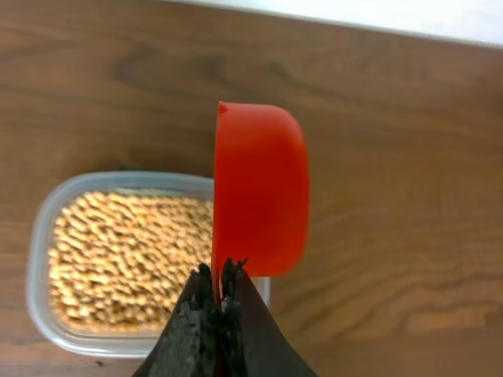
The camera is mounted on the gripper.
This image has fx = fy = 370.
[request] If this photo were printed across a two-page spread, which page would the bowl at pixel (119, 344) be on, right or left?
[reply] left
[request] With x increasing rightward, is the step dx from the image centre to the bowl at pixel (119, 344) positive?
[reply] no
